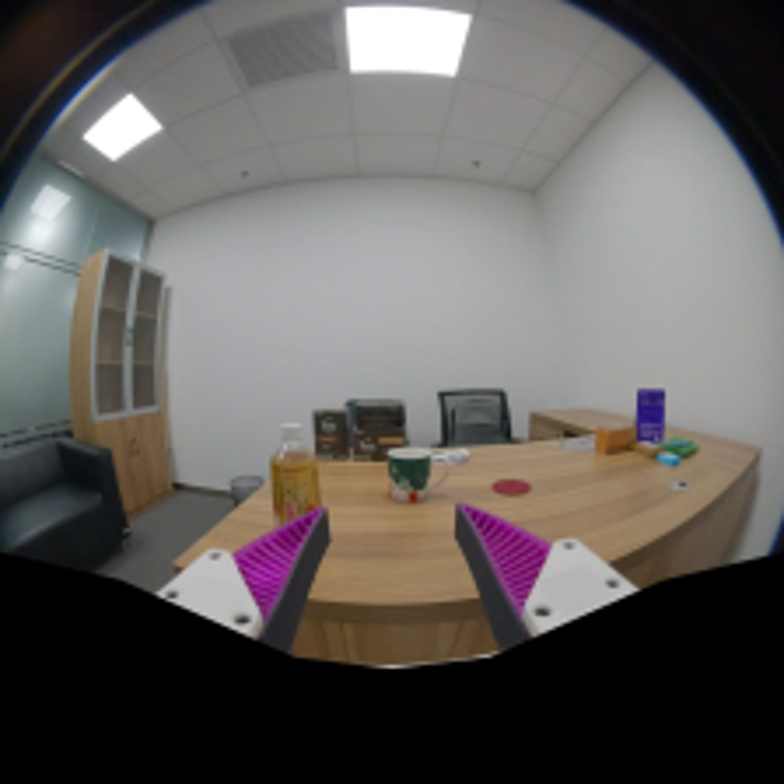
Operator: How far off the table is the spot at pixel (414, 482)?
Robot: 4.2 cm
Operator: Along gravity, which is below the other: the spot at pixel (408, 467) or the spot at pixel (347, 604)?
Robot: the spot at pixel (347, 604)
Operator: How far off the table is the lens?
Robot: 24.0 cm
